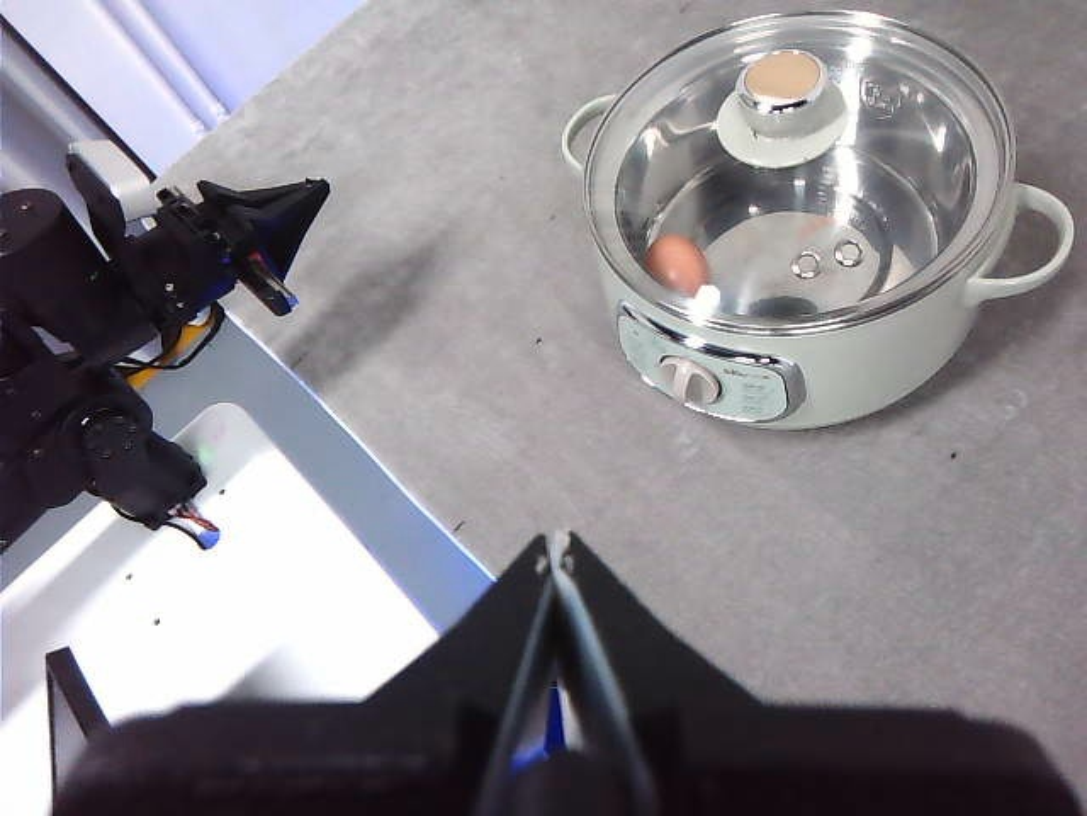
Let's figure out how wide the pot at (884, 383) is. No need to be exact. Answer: 25 centimeters
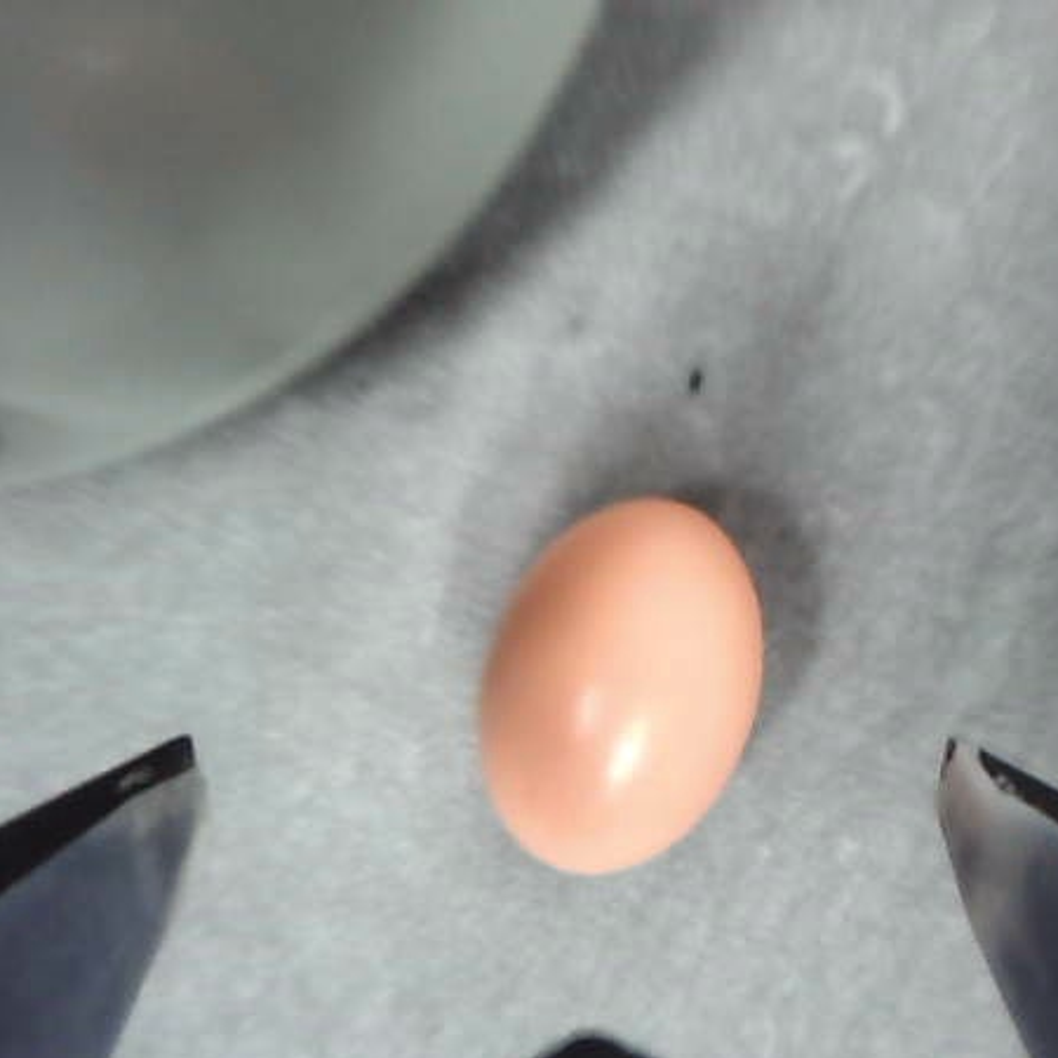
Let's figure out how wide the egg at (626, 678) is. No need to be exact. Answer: 4 centimeters
